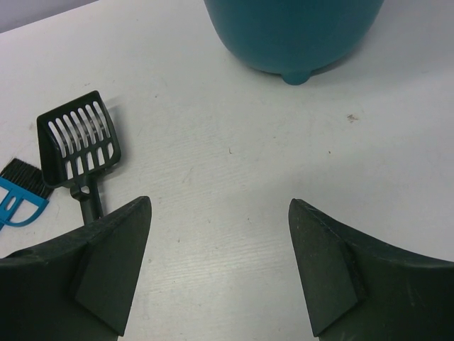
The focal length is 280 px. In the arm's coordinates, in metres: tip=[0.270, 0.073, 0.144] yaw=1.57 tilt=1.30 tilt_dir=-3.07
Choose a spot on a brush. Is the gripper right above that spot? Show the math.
Brush: at (21, 177)
Where the gripper would land: (255, 247)
Gap right in the image ≈ -0.317 m
Gap up in the image ≈ 0.100 m
Image right, in the arm's axes = (cos(yaw), sin(yaw)) = (cos(1.57), sin(1.57)) = (0.001, 1.000)
Image up, in the arm's axes = (-sin(yaw), cos(yaw)) = (-1.000, 0.001)
Move = gap right × image right + gap up × image up = -0.317 × (0.001, 1.000) + 0.100 × (-1.000, 0.001) = (-0.100, -0.317) m
New position = tip + move = (0.270, 0.073) + (-0.100, -0.317) = (0.170, -0.244) m
Distance to move = √((-0.100)² + (-0.317)²) = 0.332 m
Lined up (within 0.02 m)? 0.332 ≥ 0.02, so no
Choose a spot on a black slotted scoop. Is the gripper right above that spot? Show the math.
Black slotted scoop: at (79, 145)
Where the gripper would land: (255, 247)
Gap right in the image ≈ -0.238 m
Gap up in the image ≈ 0.143 m
Image right, in the arm's axes = (cos(yaw), sin(yaw)) = (cos(1.57), sin(1.57)) = (0.001, 1.000)
Image up, in the arm's axes = (-sin(yaw), cos(yaw)) = (-1.000, 0.001)
Move = gap right × image right + gap up × image up = -0.238 × (0.001, 1.000) + 0.143 × (-1.000, 0.001) = (-0.143, -0.238) m
New position = tip + move = (0.270, 0.073) + (-0.143, -0.238) = (0.127, -0.165) m
Distance to move = √((-0.143)² + (-0.238)²) = 0.278 m
Lined up (within 0.02 m)? 0.278 ≥ 0.02, so no
